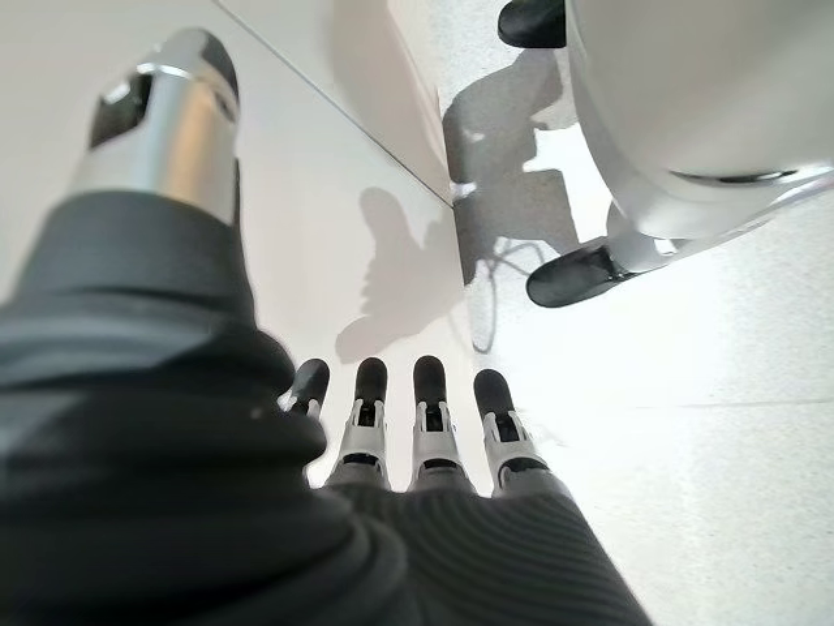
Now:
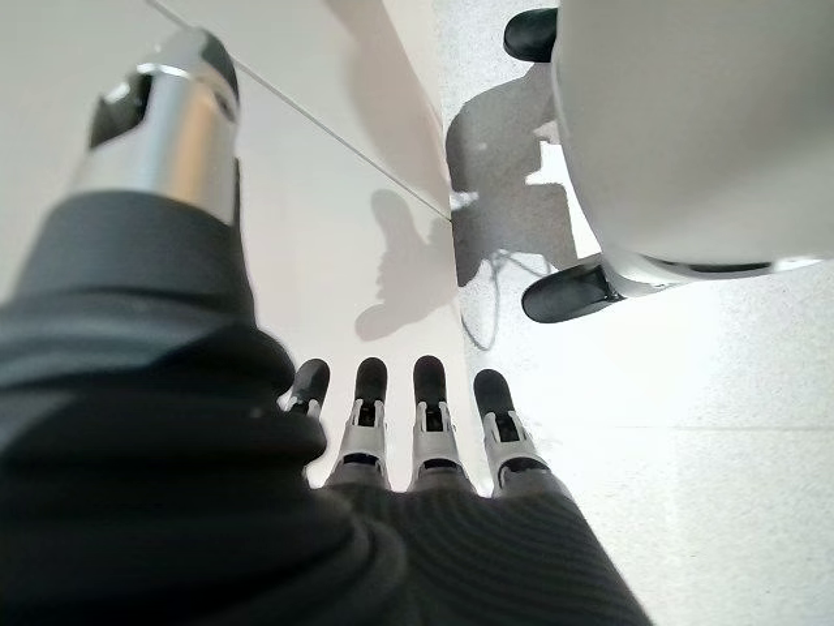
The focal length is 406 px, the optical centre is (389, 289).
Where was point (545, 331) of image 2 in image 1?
[550, 317]
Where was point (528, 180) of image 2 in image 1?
[526, 167]
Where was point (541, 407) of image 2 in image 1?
[551, 393]
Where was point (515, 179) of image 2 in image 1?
[514, 165]
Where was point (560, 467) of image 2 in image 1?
[573, 453]
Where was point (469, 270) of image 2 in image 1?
[472, 258]
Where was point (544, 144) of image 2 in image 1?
[538, 131]
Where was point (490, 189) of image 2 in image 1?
[489, 177]
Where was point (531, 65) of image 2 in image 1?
[524, 52]
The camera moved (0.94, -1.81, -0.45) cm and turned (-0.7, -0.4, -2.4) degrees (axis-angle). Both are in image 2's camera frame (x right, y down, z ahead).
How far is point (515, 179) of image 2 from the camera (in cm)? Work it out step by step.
Same point in image 1: (514, 165)
Lens distortion: small
Without the rotation = (514, 165) rotated by (0.7, 0.4, 2.4) degrees = (523, 165)
Parallax in y = 165 - 179 = -14 px
Pixels from centre = 165 - 289 = -124 px
Depth = (focal length × move down - pixels from centre × move ahead) / parallax = (406 × (-1.81) - (-124) × (-0.45)) / (-14) = (-734.86 - 55.8) / (-14) = -790.66 / (-14) = 56.5 cm
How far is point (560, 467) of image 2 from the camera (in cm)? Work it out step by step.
Same point in image 1: (573, 453)
Lens distortion: small
Without the rotation = (573, 453) rotated by (0.7, 0.4, 2.4) degrees = (569, 455)
Parallax in y = 455 - 467 = -12 px
Pixels from centre = 455 - 289 = 166 px
Depth = (focal length × move down - pixels from centre × move ahead) / parallax = (406 × (-1.81) - 166 × (-0.45)) / (-12) = (-734.86 - (-74.7)) / (-12) = -660.16 / (-12) = 55.0 cm
